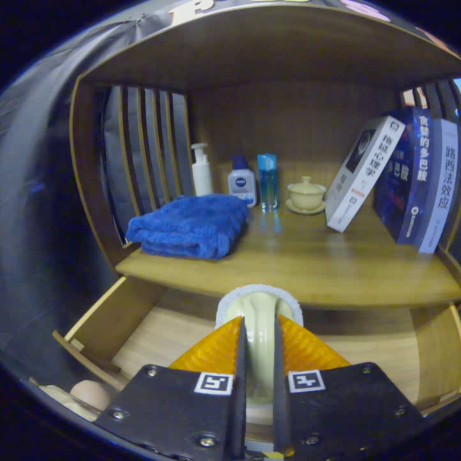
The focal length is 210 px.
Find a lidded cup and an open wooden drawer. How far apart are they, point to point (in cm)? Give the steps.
Lidded cup: at (306, 194), depth ≈ 39.2 cm
Open wooden drawer: at (127, 320), depth ≈ 28.3 cm
Difference across the image ≈ 41.1 cm
Depth difference = 39.2 − 28.3 = 10.9 cm
Straight-line distance = √(difference across the image² + depth difference²) = √(41.1² + 10.9²) = 42.5 cm
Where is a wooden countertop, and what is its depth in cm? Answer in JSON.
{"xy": [307, 269], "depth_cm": 26.9}
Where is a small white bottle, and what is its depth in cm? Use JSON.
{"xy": [242, 182], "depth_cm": 44.4}
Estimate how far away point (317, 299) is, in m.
0.22
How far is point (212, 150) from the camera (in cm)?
48.4
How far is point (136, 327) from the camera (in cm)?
29.8
